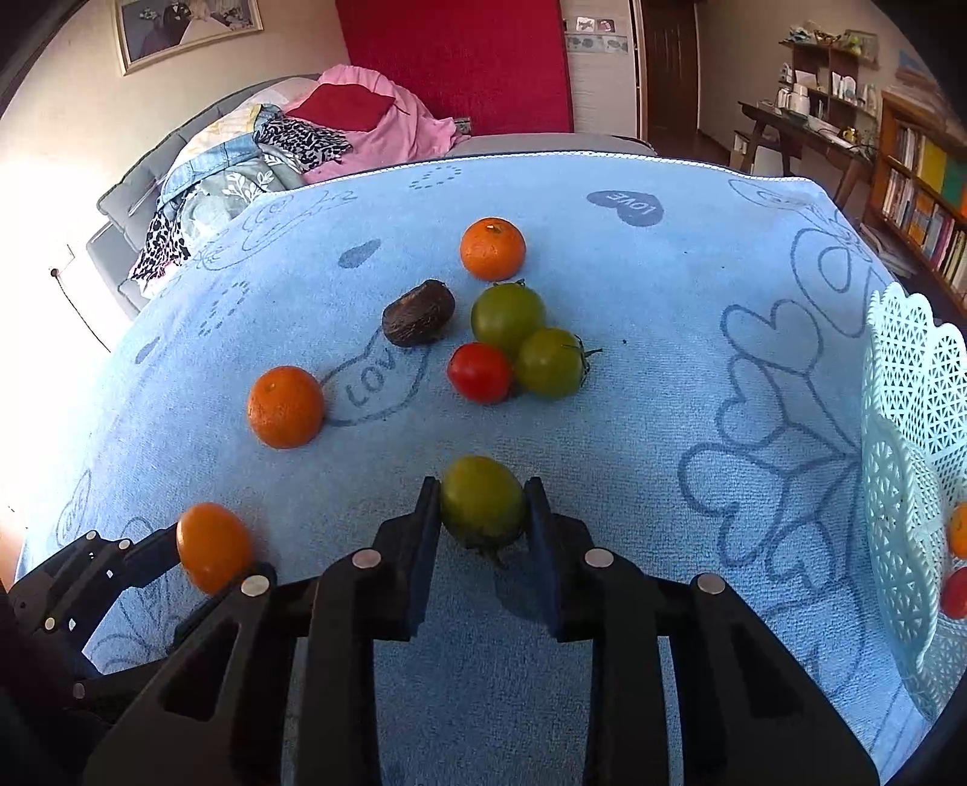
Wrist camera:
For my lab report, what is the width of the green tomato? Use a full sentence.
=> A gripper closing on the green tomato needs an opening of about 3.1 centimetres.
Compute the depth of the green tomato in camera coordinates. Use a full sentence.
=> The green tomato has a depth from the camera of 10.7 centimetres.
